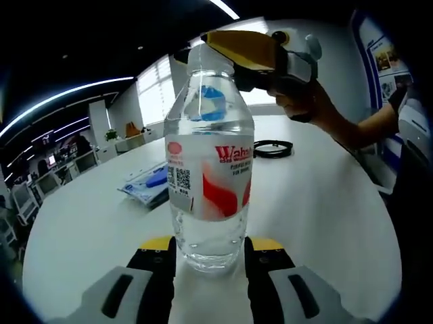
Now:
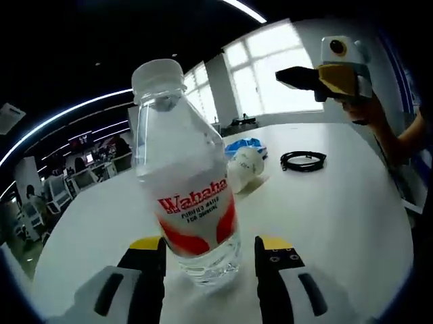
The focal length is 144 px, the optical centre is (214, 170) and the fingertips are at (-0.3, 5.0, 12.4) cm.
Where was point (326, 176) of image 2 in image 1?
[294, 162]
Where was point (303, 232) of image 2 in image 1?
[279, 219]
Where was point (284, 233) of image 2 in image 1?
[263, 223]
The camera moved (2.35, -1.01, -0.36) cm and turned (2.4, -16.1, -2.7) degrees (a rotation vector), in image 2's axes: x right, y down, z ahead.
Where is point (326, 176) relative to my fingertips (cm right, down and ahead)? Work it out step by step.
In image 1: (294, 162)
Lens distortion: too large to triangulate
Depth by eye ≈ 23.7 cm
Right of the camera ≈ 23.9 cm
Down from the camera ≈ 1.2 cm
Offset = (right, down, depth) - fingertips = (23.9, 1.2, 23.7) - (-0.3, 5.0, 12.4) = (24.2, -3.8, 11.3) cm
Would the fingertips close on that exact spot? no
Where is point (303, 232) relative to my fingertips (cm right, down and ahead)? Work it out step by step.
In image 1: (279, 219)
Lens distortion: too large to triangulate
Depth by eye ≈ 13.9 cm
Right of the camera ≈ 10.9 cm
Down from the camera ≈ 7.6 cm
Offset = (right, down, depth) - fingertips = (10.9, 7.6, 13.9) - (-0.3, 5.0, 12.4) = (11.2, 2.6, 1.5) cm
Would the fingertips close on that exact spot? no
